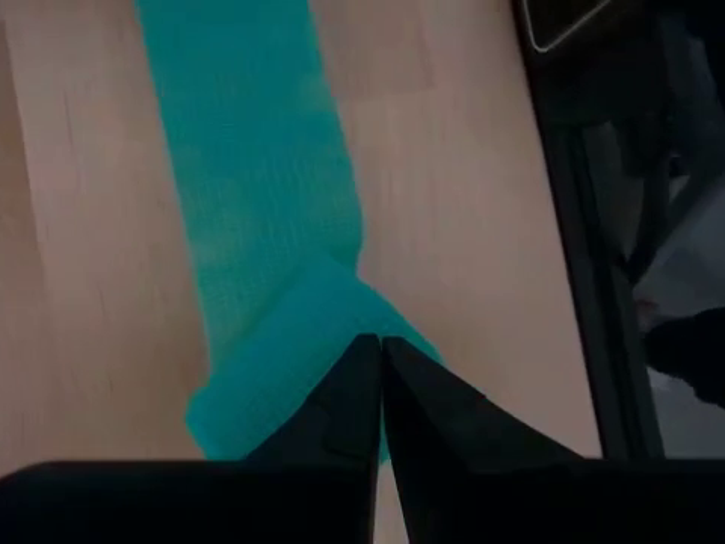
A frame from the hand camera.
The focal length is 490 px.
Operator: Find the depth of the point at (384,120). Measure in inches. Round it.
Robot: It's about 6 inches away.
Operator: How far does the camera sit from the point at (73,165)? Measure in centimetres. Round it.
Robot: Its depth is about 14 centimetres.
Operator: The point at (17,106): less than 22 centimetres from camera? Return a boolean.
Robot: true
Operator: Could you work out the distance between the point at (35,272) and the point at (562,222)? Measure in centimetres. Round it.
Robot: It comes to 16 centimetres.
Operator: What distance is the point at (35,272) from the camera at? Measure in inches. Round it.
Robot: It's 5 inches away.
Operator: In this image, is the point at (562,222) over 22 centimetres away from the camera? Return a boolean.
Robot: false
